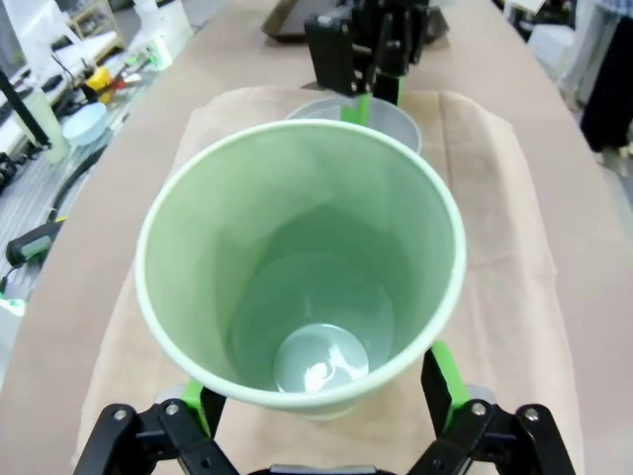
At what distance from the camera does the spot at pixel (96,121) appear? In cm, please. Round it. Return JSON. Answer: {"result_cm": 62}
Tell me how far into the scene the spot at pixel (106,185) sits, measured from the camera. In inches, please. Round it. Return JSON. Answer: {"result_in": 14}
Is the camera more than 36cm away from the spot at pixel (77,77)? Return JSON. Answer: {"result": true}
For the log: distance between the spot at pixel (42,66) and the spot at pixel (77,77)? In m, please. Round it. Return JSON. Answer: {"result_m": 0.14}
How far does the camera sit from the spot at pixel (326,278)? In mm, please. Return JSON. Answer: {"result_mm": 164}
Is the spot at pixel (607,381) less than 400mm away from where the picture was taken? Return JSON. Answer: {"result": true}
